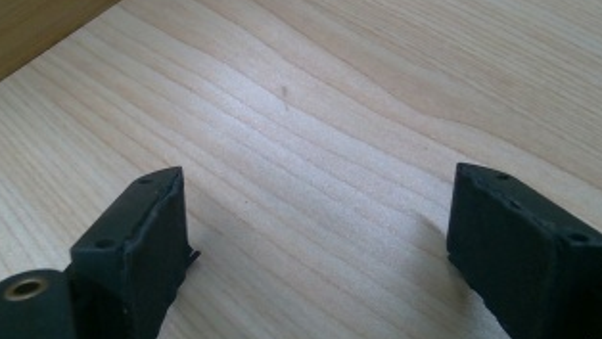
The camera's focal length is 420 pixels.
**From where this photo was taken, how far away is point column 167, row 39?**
Approx. 5.5 inches.

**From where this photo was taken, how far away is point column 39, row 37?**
Approx. 5.1 inches.

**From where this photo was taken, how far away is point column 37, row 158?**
Approx. 4.5 inches.

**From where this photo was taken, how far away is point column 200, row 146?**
Approx. 4.7 inches.

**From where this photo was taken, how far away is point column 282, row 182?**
Approx. 4.5 inches.

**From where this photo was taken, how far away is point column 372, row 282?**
Approx. 4.0 inches.

